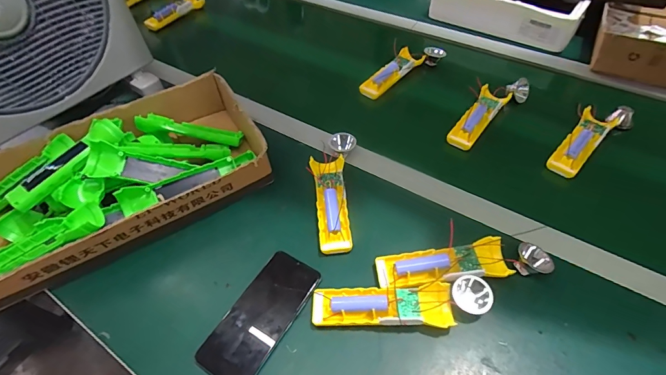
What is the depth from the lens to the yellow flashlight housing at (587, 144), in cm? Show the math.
Opposite edges: (622, 115), (568, 178)
Physical span across the line of sight ≈ 13.6 cm
Apparent span = √((622 - 568)² + (178 - 115)²) = 83 px
Focal length ≈ 370 px
Depth = focal length × physical span / apparent span = 370 × 13.6 / 83 = 60.6 cm
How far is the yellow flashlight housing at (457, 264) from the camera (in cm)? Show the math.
Opposite edges: (375, 267), (504, 256)
Physical span across the line of sight ≈ 16.1 cm
Apparent span = √((504 - 375)² + (267 - 256)²) = 129 px
Depth = focal length × physical span / apparent span = 370 × 16.1 / 129 = 46.2 cm
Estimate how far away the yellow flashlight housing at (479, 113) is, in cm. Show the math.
Opposite edges: (508, 91), (466, 150)
Physical span across the line of sight ≈ 12.8 cm
Apparent span = √((508 - 466)² + (150 - 91)²) = 72 px
Depth = focal length × physical span / apparent span = 370 × 12.8 / 72 = 65.8 cm
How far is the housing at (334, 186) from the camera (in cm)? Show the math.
Opposite edges: (335, 134), (331, 254)
Physical span across the line of sight ≈ 17.9 cm
Apparent span = √((335 - 331)² + (254 - 134)²) = 120 px
Depth = focal length × physical span / apparent span = 370 × 17.9 / 120 = 55.2 cm
